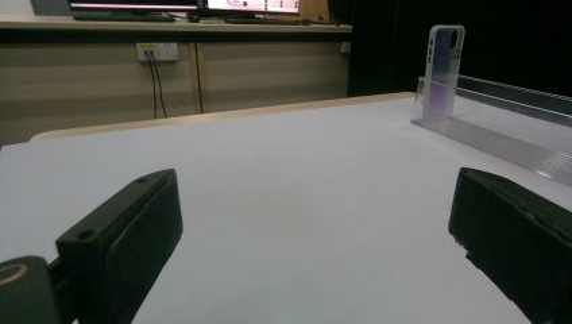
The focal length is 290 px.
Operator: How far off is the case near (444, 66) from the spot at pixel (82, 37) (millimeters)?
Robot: 1297 millimeters
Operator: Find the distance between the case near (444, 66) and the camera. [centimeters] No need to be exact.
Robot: 47 centimeters
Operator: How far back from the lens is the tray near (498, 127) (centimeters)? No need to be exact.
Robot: 37 centimeters
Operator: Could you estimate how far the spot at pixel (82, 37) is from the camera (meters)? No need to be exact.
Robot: 1.14 meters
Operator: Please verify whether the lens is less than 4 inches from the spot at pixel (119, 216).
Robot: yes
